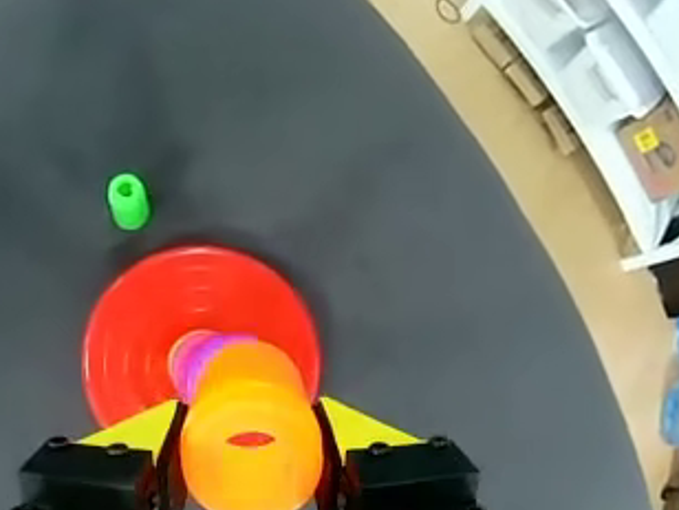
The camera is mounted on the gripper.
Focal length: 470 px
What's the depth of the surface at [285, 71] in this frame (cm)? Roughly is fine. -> About 39 centimetres
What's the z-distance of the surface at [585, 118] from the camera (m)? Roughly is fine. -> About 1.32 metres
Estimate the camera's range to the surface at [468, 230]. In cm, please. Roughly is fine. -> About 42 centimetres
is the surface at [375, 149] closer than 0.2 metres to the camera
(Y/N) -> N
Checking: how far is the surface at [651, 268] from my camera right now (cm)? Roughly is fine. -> About 158 centimetres
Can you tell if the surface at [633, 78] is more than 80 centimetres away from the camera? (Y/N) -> Y
